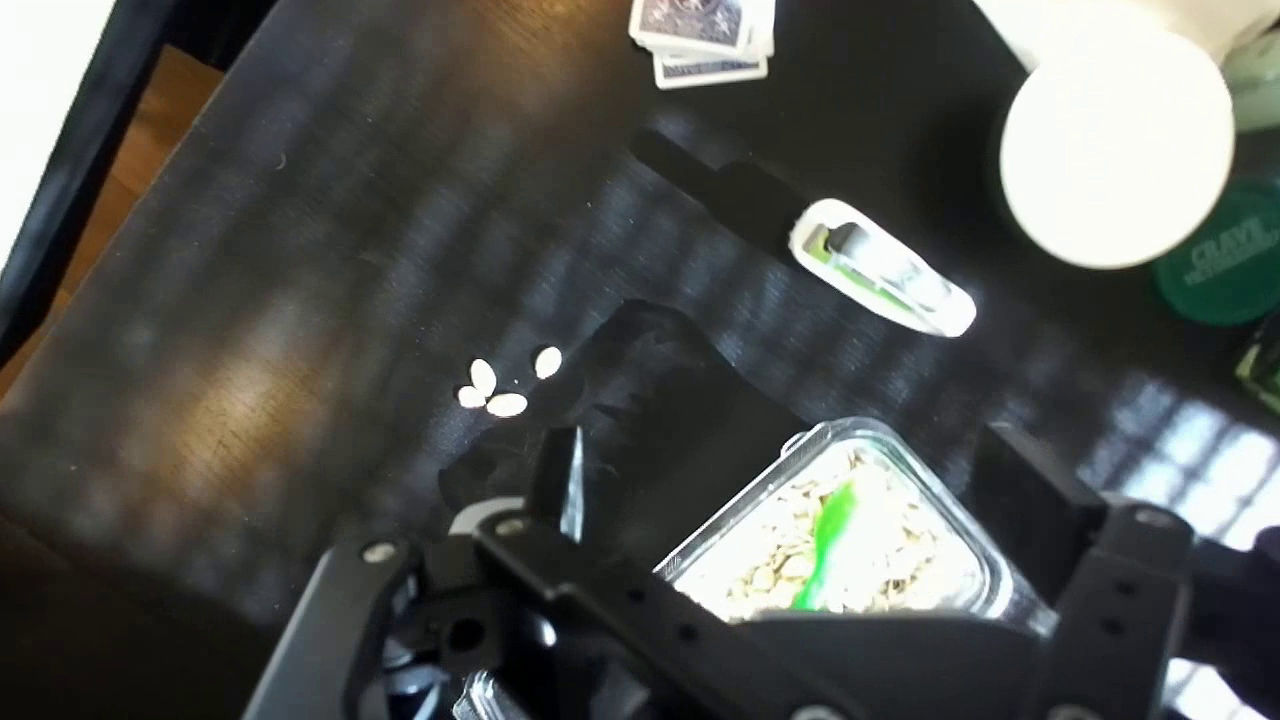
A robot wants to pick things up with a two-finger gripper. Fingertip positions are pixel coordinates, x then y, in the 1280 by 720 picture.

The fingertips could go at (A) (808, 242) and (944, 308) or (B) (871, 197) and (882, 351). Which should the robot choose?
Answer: B

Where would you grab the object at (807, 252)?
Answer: [[841, 316], [911, 236]]

